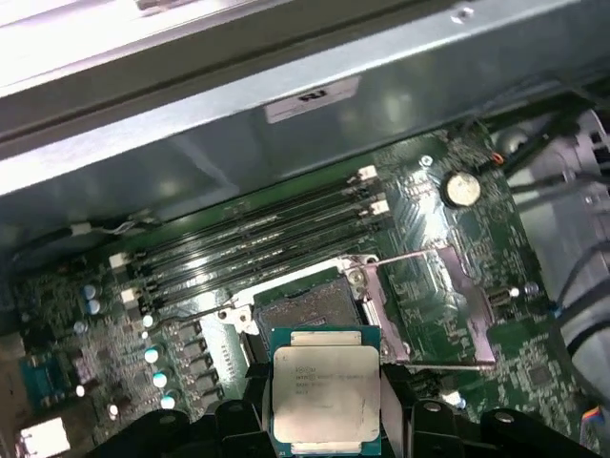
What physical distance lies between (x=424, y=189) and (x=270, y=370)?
0.14m

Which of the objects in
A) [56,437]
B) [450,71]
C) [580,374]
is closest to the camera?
[450,71]

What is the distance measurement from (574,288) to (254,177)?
218mm

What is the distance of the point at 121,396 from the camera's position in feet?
0.73

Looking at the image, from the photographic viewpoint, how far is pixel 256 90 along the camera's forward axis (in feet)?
0.26

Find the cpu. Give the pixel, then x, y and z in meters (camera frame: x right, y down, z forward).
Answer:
(326,391), at (0.009, 0.063, 0.150)

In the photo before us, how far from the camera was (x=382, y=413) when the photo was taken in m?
0.14

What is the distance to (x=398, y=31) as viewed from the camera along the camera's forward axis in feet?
0.26

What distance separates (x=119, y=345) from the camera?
22.5 cm

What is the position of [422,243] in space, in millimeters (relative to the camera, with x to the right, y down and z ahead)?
(73, 6, 230)

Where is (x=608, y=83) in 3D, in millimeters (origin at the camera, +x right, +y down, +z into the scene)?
(190, -94, 233)

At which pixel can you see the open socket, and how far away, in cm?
(305, 305), 22.4 cm

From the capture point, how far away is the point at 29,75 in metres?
0.24

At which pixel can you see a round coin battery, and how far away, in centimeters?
[462,187], 22.5 centimeters

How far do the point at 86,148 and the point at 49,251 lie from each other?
15.3 cm

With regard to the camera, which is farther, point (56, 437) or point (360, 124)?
point (56, 437)

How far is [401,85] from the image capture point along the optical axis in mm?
133

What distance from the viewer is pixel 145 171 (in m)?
0.13

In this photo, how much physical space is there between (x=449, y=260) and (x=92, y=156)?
20.4 cm
